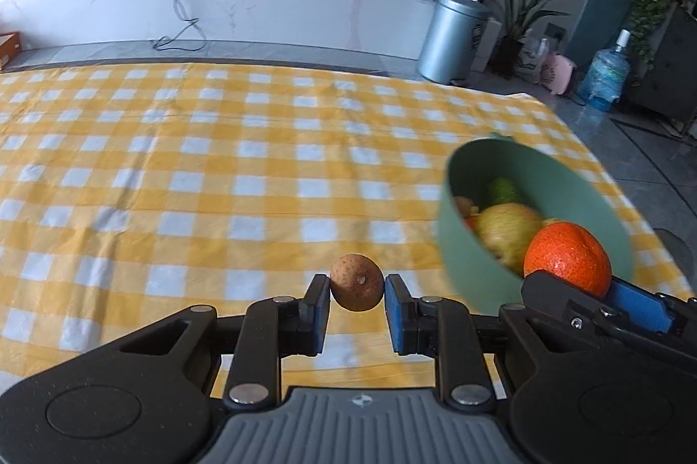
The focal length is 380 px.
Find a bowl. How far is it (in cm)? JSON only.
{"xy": [466, 261], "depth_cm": 25.8}
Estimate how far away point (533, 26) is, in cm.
203.1
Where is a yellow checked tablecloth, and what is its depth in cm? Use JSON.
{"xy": [157, 180], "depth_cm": 32.3}
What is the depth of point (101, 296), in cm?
22.5
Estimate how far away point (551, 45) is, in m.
2.133
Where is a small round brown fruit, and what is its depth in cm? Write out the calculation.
Location: (357, 282)
Opposite edges: (357, 254), (357, 312)
Apparent size = 312 - 254 = 58 px
Actual size ≈ 2.4 cm
Depth = focal length · actual size / apparent size = 380 · 2.4 / 58 = 15.7 cm
